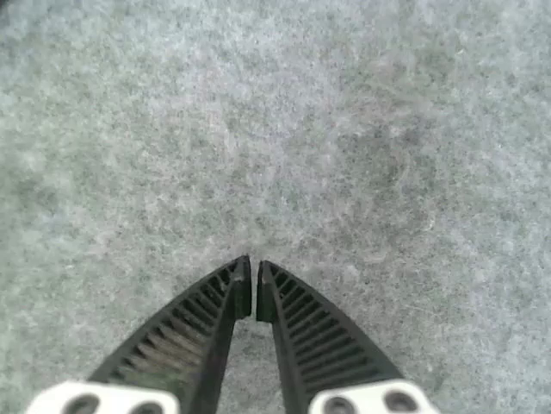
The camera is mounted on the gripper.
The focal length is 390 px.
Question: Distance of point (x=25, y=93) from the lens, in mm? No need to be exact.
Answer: about 130 mm

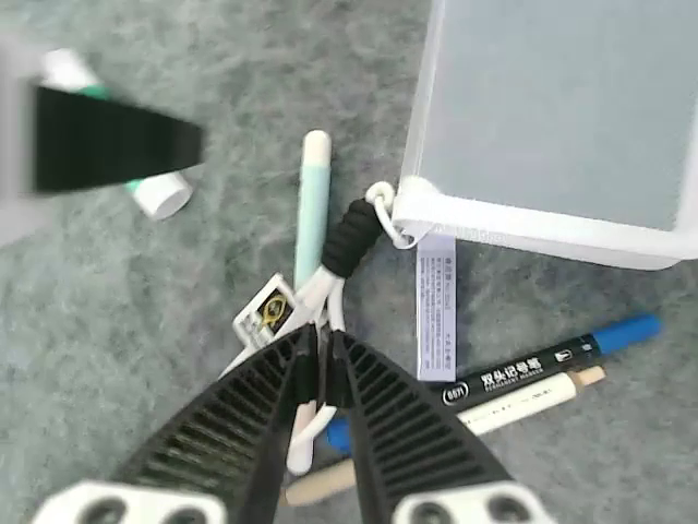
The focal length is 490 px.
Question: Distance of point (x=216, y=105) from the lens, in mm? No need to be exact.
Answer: about 215 mm

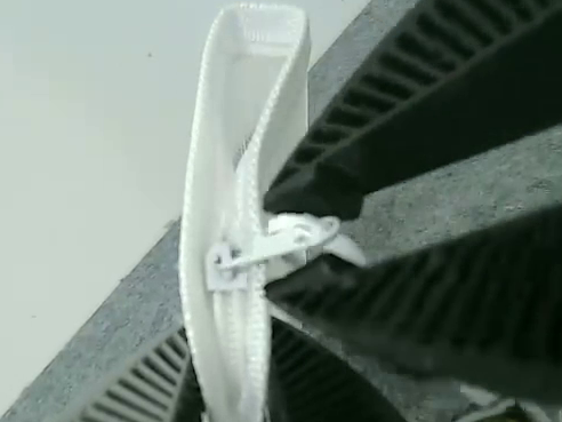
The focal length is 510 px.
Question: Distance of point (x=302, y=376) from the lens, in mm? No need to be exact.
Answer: about 102 mm

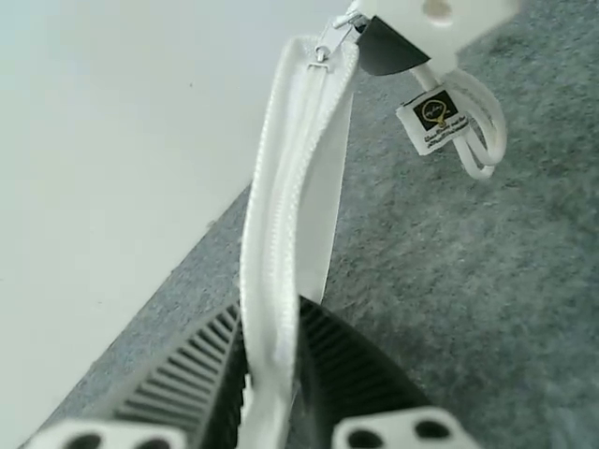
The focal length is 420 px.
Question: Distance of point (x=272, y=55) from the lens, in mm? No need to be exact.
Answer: about 482 mm

